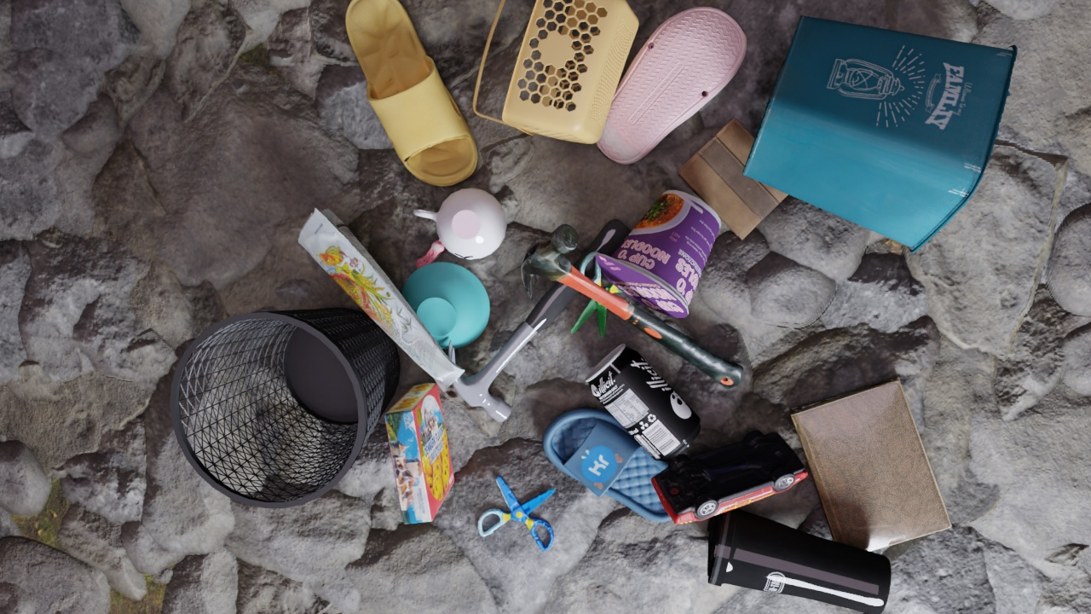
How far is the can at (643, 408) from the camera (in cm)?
100.7
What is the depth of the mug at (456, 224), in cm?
100.0
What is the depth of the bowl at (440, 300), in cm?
102.3
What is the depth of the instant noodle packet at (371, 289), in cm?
99.5
